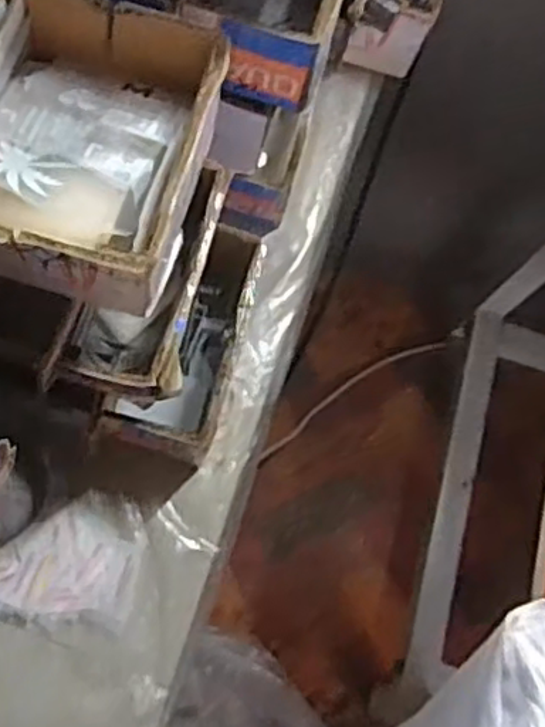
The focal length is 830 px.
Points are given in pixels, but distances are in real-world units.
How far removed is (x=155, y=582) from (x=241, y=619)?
2.545ft

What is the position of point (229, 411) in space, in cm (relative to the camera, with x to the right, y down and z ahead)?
(-3.5, 3.4, 64.1)

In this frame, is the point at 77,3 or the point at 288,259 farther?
the point at 288,259

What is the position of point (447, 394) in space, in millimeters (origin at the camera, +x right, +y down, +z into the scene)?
(291, 44, 1471)

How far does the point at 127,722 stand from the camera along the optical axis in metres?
0.566

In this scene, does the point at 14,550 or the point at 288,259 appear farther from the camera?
the point at 288,259

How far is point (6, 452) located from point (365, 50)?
0.463 m

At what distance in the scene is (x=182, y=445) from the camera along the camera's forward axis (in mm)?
559

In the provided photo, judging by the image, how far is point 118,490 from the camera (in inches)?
24.23

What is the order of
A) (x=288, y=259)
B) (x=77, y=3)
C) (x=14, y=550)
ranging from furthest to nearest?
1. (x=288, y=259)
2. (x=14, y=550)
3. (x=77, y=3)

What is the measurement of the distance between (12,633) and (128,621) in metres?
0.078

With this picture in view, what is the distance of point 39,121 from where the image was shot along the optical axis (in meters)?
0.459

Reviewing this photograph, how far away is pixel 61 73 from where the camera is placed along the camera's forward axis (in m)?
0.477

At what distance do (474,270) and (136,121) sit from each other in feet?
3.301

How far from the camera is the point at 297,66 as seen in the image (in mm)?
488

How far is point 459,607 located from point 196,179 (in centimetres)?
87.4

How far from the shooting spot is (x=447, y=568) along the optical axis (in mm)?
1210

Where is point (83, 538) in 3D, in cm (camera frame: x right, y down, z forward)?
(-13.4, 12.0, 59.3)

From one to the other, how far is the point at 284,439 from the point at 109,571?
0.847m

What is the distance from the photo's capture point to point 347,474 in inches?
56.63

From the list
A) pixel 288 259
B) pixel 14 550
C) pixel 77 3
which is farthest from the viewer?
pixel 288 259

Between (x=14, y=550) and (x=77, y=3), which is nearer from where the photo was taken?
(x=77, y=3)

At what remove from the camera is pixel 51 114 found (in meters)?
0.462
